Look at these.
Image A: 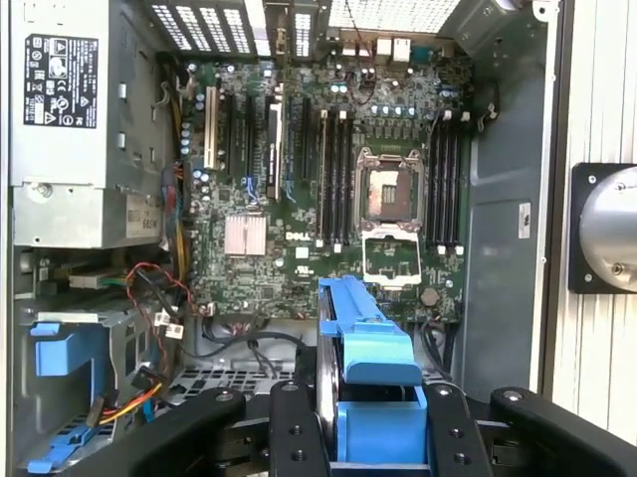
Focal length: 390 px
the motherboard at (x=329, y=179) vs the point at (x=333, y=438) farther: The motherboard at (x=329, y=179)
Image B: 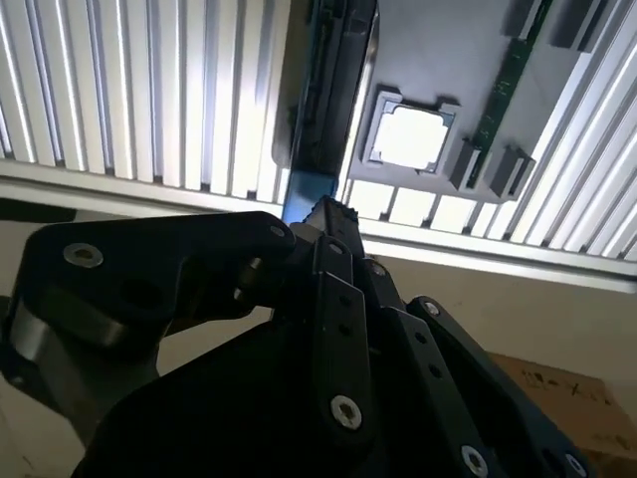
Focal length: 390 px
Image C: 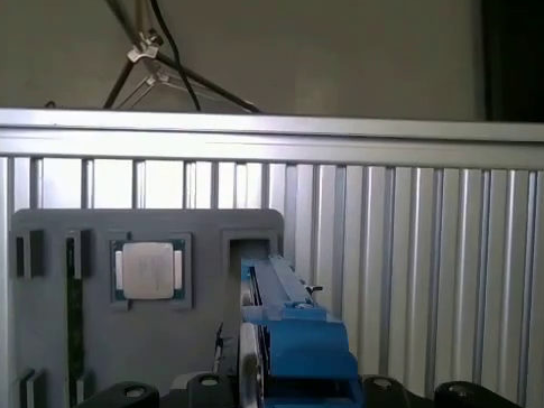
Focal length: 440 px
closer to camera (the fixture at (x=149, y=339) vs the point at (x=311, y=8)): The fixture at (x=149, y=339)
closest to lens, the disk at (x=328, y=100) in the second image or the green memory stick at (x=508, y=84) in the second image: The disk
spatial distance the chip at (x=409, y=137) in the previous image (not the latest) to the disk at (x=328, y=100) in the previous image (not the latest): 15.9 cm
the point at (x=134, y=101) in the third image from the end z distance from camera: 32.3 cm
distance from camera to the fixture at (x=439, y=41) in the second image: 27.2 cm
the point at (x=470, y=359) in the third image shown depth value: 37.0 cm
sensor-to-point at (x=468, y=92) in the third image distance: 121.6 cm
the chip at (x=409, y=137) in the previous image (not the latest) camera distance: 29.5 cm
